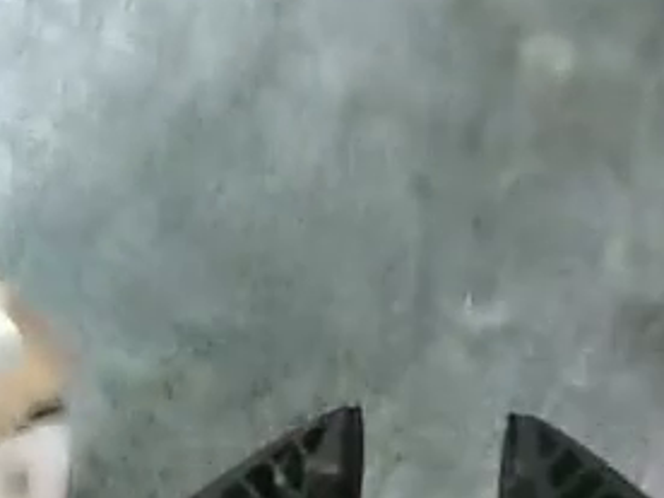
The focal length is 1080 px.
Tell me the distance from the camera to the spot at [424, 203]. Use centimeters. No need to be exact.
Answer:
19 cm
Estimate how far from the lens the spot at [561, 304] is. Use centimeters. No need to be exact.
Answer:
18 cm
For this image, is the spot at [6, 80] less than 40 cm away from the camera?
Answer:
Yep
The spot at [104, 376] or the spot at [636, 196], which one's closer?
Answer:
The spot at [636, 196]
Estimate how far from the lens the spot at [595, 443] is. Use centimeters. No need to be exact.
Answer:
18 cm
